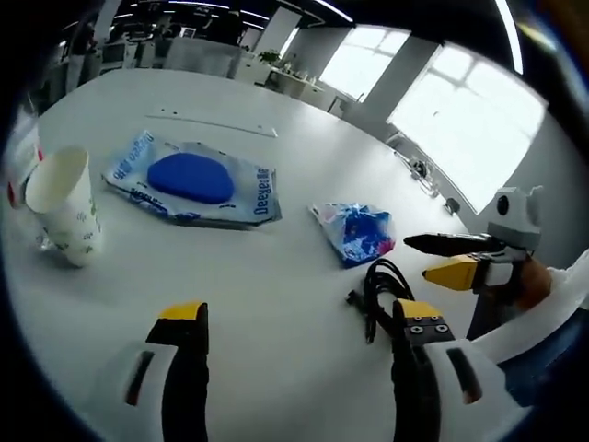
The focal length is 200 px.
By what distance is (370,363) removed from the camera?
15.5 centimetres

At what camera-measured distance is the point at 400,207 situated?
49.6 centimetres

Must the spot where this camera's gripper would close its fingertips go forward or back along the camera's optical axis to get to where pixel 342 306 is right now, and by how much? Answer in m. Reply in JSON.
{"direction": "forward", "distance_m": 0.069}

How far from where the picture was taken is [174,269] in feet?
0.449

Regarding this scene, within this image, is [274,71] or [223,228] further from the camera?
[274,71]

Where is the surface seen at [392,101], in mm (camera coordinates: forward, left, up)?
(2161, -1306, 1667)

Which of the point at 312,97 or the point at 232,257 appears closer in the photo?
the point at 232,257

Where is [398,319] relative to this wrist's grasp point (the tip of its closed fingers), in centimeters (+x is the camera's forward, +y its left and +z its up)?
(-3.8, -5.7, -0.5)

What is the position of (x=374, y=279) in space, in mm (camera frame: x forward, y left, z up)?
(220, -91, -75)

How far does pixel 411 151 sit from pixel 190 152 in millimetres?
2485

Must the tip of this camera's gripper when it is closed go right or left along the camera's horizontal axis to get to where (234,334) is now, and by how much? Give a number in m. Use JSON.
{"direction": "left", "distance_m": 0.050}

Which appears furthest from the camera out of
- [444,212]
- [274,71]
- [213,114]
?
[274,71]

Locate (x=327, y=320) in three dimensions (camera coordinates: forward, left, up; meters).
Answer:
(0.173, -0.026, -0.101)

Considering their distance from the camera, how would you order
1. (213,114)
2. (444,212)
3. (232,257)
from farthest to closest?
(444,212), (213,114), (232,257)

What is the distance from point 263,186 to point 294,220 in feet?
0.192

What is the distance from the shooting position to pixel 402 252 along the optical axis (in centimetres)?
33.3

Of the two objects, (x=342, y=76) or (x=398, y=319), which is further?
(x=342, y=76)

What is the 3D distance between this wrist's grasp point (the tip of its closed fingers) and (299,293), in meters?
0.062

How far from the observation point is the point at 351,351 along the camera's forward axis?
158 mm

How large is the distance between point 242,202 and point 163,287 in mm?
129

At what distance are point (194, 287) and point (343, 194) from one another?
30.6cm

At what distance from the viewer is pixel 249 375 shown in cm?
10.9

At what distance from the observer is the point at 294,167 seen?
35.1 centimetres

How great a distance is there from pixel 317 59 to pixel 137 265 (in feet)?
16.817

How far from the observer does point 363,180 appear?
0.477m

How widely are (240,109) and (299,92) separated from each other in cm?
300.4

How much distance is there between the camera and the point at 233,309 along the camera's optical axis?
0.464 feet
